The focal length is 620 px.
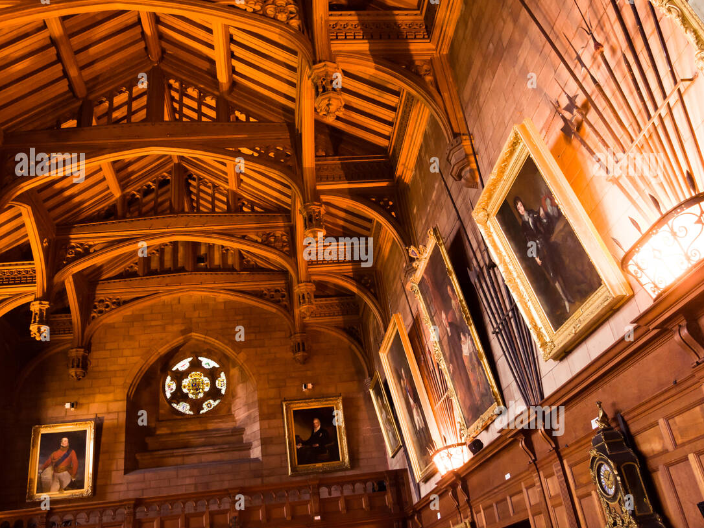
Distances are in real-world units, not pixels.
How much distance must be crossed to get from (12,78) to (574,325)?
875 cm

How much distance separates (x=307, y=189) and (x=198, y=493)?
656 centimetres

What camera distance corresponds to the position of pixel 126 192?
42.5 feet

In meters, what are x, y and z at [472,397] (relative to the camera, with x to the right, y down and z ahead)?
(1.47, 1.62, 7.49)

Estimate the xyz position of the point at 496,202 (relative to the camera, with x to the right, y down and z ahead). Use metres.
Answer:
(1.39, -0.59, 5.97)

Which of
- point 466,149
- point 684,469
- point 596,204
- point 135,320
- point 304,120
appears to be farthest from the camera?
point 135,320

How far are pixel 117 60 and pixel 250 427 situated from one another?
798 cm

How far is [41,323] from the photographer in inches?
431

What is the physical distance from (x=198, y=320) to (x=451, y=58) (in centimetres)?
936

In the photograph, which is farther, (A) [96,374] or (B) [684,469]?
(A) [96,374]

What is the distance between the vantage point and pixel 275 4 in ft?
24.8

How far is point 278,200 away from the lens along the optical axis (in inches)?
490

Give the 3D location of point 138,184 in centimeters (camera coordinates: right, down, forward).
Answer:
(-457, -170, 1314)

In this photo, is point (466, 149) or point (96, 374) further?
point (96, 374)

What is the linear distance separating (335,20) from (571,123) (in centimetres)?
392

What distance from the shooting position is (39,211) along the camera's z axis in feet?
36.7

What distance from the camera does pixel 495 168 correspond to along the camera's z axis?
5800mm

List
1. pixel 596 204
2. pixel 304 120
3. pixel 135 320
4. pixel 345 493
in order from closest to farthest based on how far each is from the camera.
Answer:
pixel 596 204 → pixel 304 120 → pixel 345 493 → pixel 135 320

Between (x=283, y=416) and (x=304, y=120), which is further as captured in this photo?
(x=283, y=416)

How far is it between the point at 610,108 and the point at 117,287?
486 inches

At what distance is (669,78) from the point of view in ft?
12.3

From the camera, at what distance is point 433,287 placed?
8.14 meters

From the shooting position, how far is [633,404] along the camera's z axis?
447 cm
